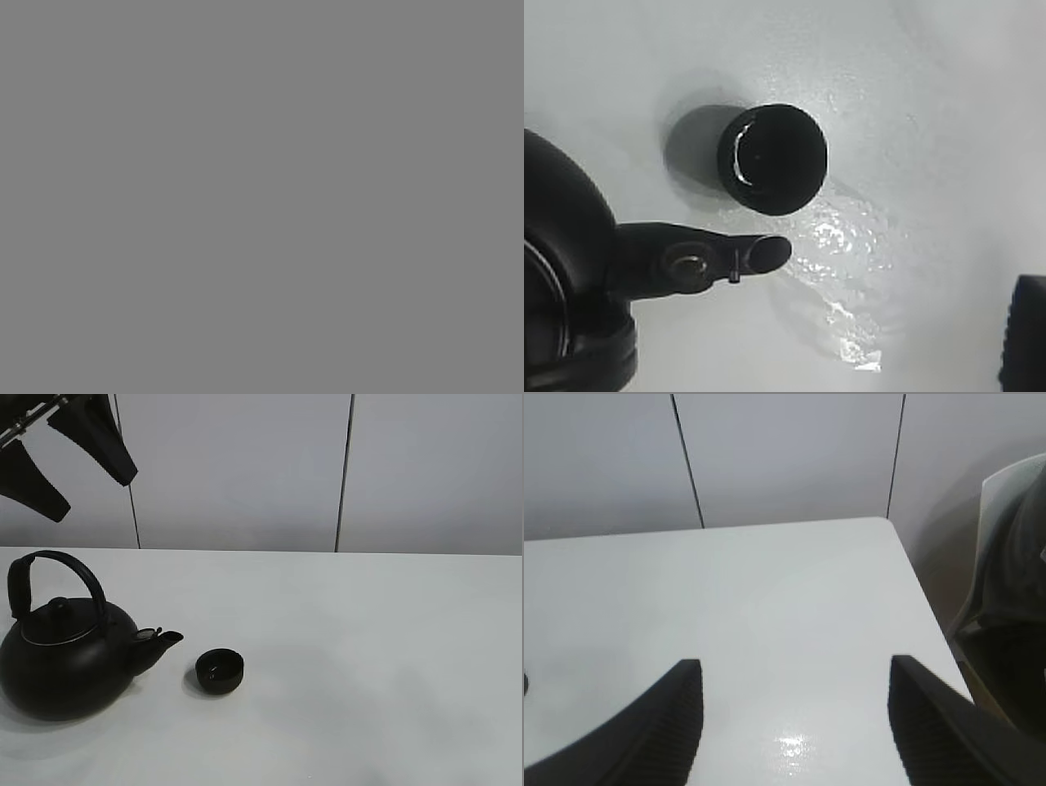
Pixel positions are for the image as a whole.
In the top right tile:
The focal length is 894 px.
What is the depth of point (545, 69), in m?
0.329
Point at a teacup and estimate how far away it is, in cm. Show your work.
Location: (773, 158)
Opposite edges: (716, 160), (828, 160)
Apparent span = 828 - 716 = 112 px
Physical span ~ 4.3 cm
Depth = focal length * physical span / apparent span = 894 * 4.3 / 112 = 34.3 cm
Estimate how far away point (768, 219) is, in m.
0.377
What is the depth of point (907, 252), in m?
0.412
